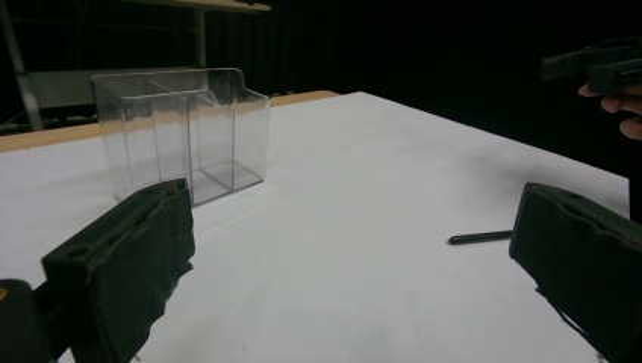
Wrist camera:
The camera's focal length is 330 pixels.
The organiser at pixel (182, 132) is how far from the camera? ~24.7 cm
Does the gap between the lens and the pen at pixel (479, 236) exceed 65 cm? no
What's the range from the camera to the point at (397, 277)? ~24.4 cm
